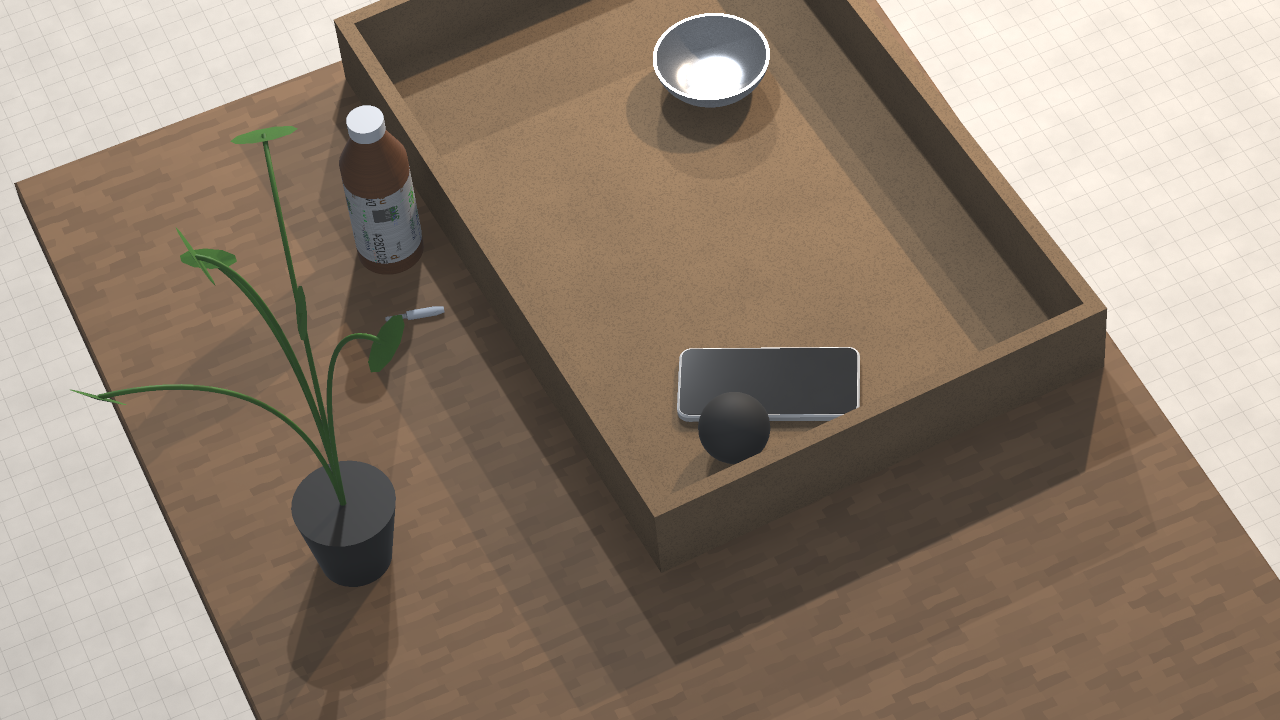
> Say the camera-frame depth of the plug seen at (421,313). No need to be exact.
10 ft.
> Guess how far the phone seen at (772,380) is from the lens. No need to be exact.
9 ft.
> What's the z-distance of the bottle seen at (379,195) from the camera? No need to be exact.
9 ft.
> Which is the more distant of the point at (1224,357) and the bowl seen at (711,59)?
The point at (1224,357).
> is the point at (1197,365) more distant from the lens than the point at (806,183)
Yes.
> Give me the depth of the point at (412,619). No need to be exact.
9 ft.
